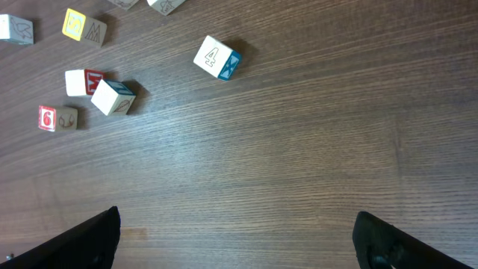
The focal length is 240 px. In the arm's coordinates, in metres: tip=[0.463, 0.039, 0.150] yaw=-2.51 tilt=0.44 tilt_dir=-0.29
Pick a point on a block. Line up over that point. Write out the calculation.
Block: at (218, 59)
Where the gripper would land: (280, 155)
Error right in the image ~ -0.057 m
Error up in the image ~ 0.094 m
Image right, in the arm's axes = (cos(yaw), sin(yaw)) = (cos(-2.51), sin(-2.51)) = (-0.807, -0.590)
Image up, in the arm's axes = (-sin(yaw), cos(yaw)) = (0.590, -0.807)
Move = error right * image right + error up * image up = -0.057 * (-0.807, -0.590) + 0.094 * (0.590, -0.807) = (0.101, -0.042) m
Target = tip + move = (0.463, 0.039) + (0.101, -0.042) = (0.564, -0.003) m
Distance to move = sqrt(0.101**2 + (-0.042)**2) = 0.109 m
Lined up to begin with (within 0.02 m)? 0.109 >= 0.02, so no
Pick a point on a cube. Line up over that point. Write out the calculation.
Cube: at (16, 26)
Where the gripper would land: (280, 155)
Error right in the image ~ -0.345 m
Error up in the image ~ 0.156 m
Image right, in the arm's axes = (cos(yaw), sin(yaw)) = (cos(-2.51), sin(-2.51)) = (-0.807, -0.590)
Image up, in the arm's axes = (-sin(yaw), cos(yaw)) = (0.590, -0.807)
Move = error right * image right + error up * image up = -0.345 * (-0.807, -0.590) + 0.156 * (0.590, -0.807) = (0.370, 0.078) m
Target = tip + move = (0.463, 0.039) + (0.370, 0.078) = (0.833, 0.117) m
Distance to move = sqrt(0.370**2 + 0.078**2) = 0.378 m
Lined up to begin with (within 0.02 m)? 0.378 >= 0.02, so no
